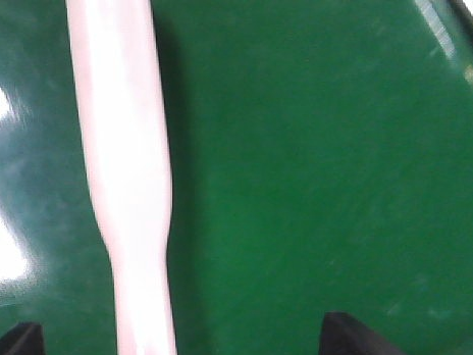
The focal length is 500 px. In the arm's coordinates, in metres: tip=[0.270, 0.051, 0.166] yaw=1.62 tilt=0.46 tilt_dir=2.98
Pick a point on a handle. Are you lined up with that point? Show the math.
Handle: pixel (111, 31)
Spot straight below the gripper: (154, 319)
Gap right in the image ~ -0.021 m
Gap up in the image ~ 0.127 m
Image right, in the arm's axes = (cos(yaw), sin(yaw)) = (cos(1.62), sin(1.62)) = (-0.049, 0.999)
Image up, in the arm's axes = (-sin(yaw), cos(yaw)) = (-0.999, -0.049)
Move = gap right * image right + gap up * image up = -0.021 * (-0.049, 0.999) + 0.127 * (-0.999, -0.049) = (-0.126, -0.027) m
Goal = tip + move = (0.270, 0.051) + (-0.126, -0.027) = (0.144, 0.024) m
Distance to move = sqrt((-0.126)**2 + (-0.027)**2) = 0.129 m
Lined up (within 0.02 m)? 0.129 >= 0.02, so no
